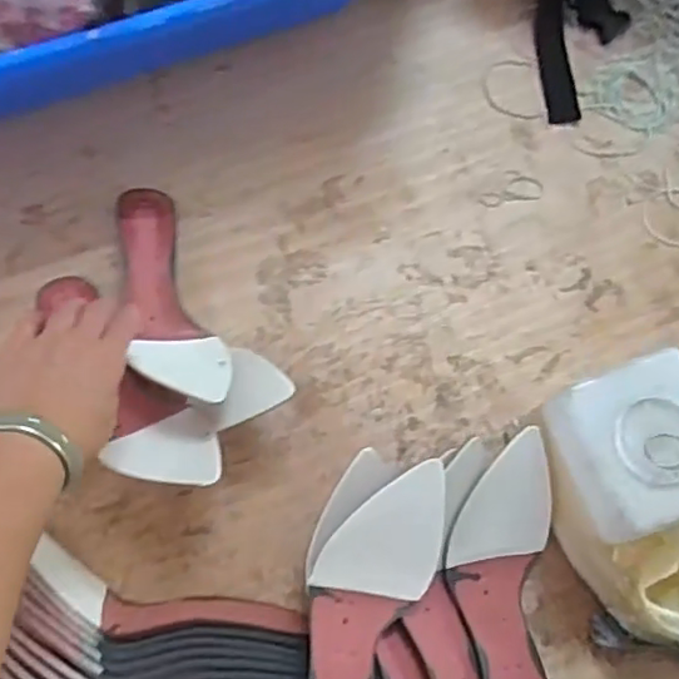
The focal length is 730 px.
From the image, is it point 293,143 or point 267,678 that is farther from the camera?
point 293,143

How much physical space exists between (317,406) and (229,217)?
0.204 m

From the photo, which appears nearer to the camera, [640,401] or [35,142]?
[640,401]

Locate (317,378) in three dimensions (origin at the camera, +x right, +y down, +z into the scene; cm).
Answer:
(-2.1, 3.6, 65.4)

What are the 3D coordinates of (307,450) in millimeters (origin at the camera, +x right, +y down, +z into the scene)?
(-29, 97, 633)

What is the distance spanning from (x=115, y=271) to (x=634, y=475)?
46.4 cm

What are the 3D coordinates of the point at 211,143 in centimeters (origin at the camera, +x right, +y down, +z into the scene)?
(-12.9, -19.4, 73.2)

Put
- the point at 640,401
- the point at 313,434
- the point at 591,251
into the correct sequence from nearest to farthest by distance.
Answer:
the point at 640,401
the point at 313,434
the point at 591,251

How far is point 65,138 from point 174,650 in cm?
49.9

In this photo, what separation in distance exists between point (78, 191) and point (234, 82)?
0.191m

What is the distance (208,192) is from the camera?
715 millimetres

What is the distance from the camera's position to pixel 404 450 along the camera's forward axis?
2.085 ft

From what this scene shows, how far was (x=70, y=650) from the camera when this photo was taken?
0.477 meters

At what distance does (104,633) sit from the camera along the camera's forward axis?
0.496 metres

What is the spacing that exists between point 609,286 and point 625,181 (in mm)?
116

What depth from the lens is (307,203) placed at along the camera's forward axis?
71.5cm

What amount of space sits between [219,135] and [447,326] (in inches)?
11.58

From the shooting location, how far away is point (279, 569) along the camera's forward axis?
59.5 cm

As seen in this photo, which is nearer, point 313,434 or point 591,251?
point 313,434

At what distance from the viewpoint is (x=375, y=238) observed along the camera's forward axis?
2.328 feet

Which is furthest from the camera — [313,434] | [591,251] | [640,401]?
[591,251]

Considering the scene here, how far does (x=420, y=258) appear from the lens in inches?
27.64

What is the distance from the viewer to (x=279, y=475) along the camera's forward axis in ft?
2.045
